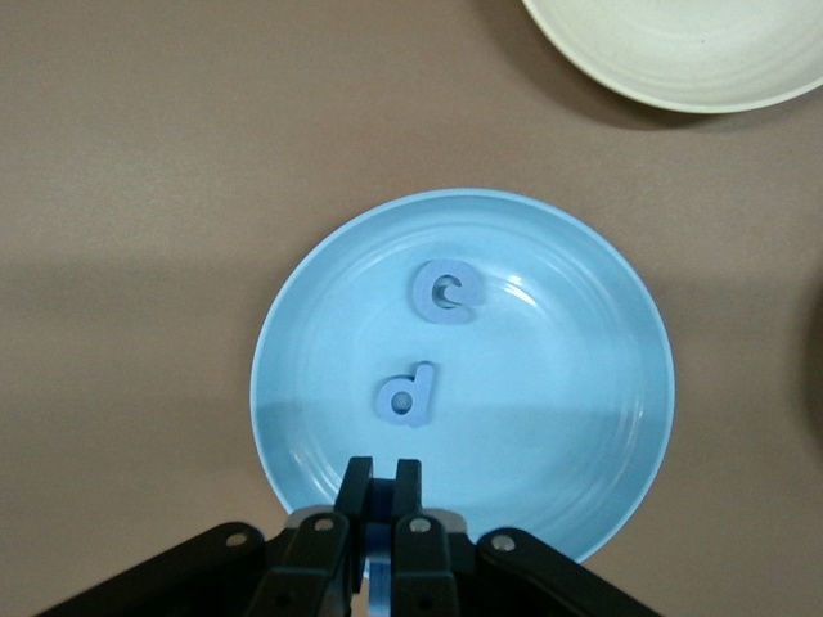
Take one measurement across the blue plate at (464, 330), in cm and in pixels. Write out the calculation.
Physical span ≈ 19.4 cm
Opposite edges: (263, 329), (672, 398)
Span in pixels = √((672 − 263)² + (398 − 329)²) = 415 px
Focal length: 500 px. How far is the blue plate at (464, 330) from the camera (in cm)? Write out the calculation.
Distance from the camera = focal length × physical span ÷ span in pixels = 500 × 19.4 ÷ 415 = 23.4 cm
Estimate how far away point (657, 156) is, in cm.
24.4
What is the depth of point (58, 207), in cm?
24.7
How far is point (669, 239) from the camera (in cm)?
24.9
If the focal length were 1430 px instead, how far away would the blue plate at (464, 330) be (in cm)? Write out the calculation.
Distance from the camera = focal length × physical span ÷ span in pixels = 1430 × 19.4 ÷ 415 = 66.8 cm
